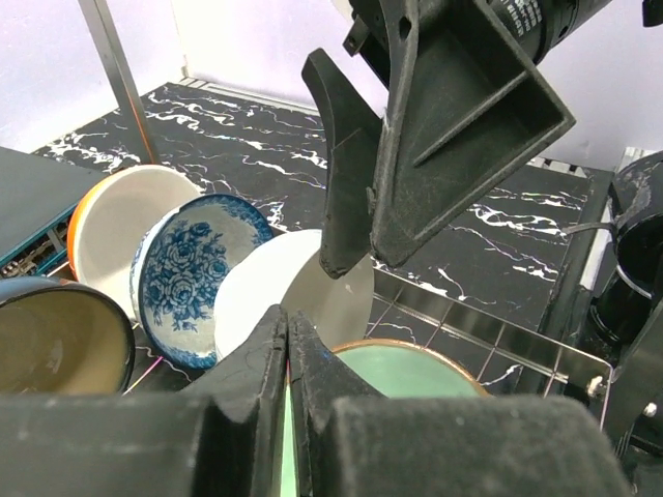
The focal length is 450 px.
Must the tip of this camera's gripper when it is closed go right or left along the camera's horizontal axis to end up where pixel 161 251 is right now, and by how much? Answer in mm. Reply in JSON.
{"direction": "left", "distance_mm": 100}

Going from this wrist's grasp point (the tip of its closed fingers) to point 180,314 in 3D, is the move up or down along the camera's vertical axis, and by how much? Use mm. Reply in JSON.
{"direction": "down", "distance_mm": 28}

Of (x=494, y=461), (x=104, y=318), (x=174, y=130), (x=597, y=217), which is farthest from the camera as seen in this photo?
(x=174, y=130)

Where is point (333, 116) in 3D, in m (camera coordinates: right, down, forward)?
(0.000, -0.069, 0.234)

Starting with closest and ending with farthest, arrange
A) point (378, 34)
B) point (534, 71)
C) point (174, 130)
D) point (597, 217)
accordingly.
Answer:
point (534, 71), point (378, 34), point (597, 217), point (174, 130)

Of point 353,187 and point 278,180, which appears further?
point 278,180

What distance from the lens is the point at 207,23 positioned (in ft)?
2.526

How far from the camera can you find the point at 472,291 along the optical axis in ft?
1.347

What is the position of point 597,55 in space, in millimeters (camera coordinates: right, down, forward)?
(293, -214, 516)

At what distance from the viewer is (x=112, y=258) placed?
32.3 centimetres

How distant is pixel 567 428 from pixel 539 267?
0.433 metres

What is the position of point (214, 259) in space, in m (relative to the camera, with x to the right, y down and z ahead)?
(-0.090, 0.008, 0.341)

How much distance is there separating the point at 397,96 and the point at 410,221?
0.140 feet

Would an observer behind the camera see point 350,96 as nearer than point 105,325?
Yes

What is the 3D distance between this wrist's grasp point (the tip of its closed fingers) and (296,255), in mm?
87

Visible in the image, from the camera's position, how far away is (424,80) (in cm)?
16.3

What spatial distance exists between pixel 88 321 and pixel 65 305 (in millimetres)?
18

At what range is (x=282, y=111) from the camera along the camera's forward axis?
69.7cm

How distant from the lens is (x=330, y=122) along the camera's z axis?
0.771 feet

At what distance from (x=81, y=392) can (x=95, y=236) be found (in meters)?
0.113

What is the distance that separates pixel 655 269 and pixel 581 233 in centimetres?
18.7

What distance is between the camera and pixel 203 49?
2.666ft

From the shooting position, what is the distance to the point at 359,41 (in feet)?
0.771

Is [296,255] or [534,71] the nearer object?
[534,71]

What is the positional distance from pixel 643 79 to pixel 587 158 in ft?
0.351

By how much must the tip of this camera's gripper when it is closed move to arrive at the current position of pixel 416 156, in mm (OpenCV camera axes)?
(43, -51, 12)

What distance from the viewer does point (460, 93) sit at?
165 millimetres
